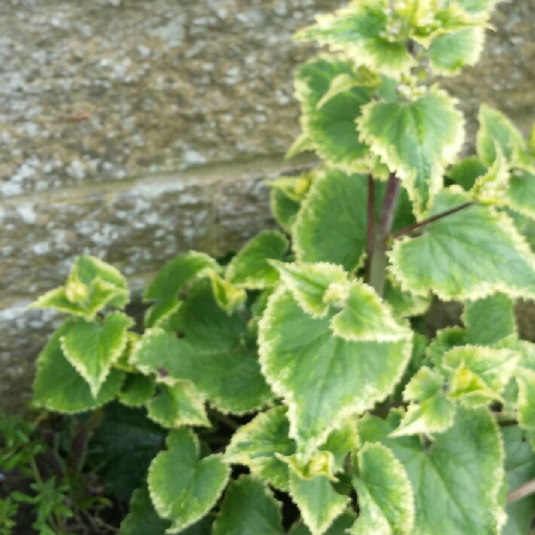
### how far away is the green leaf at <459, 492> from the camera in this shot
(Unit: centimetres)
76 cm.

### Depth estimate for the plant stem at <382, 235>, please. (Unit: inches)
30 in.

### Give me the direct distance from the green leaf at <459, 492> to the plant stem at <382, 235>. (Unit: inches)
6 in.

